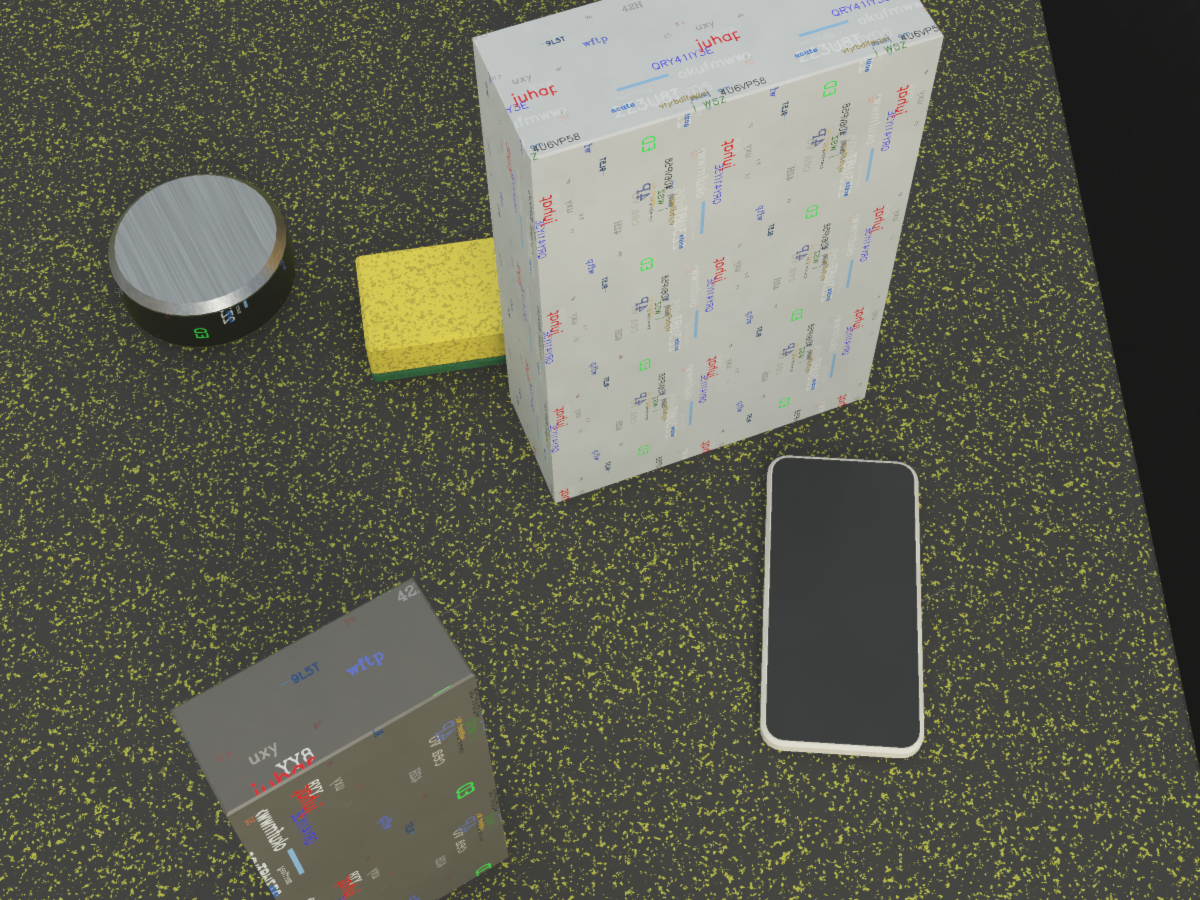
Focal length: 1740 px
The straight-line distance between the box at (355, 758) and the sponge at (431, 309) is 12.3 in.
The range from the camera to the box at (355, 758) is 21.6 in.
The camera sees the sponge at (431, 309) at a depth of 32.1 in.
As far as I can tell, pixel (769, 148) is 24.9 in from the camera.
In this image, the depth of the can at (202, 260) is roughly 32.4 in.
